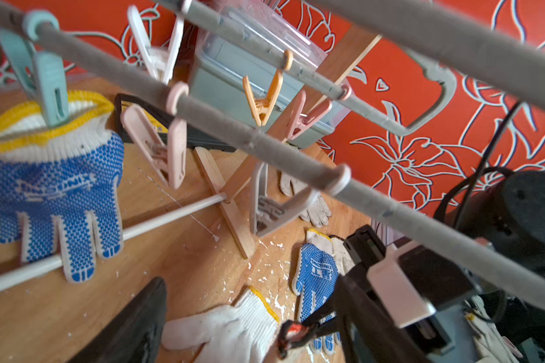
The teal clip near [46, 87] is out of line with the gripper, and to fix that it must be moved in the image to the right.
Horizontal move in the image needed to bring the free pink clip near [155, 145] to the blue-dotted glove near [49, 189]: left.
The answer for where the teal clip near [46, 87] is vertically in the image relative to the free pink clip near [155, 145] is up.
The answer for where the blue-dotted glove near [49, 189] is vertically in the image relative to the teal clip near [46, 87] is down.
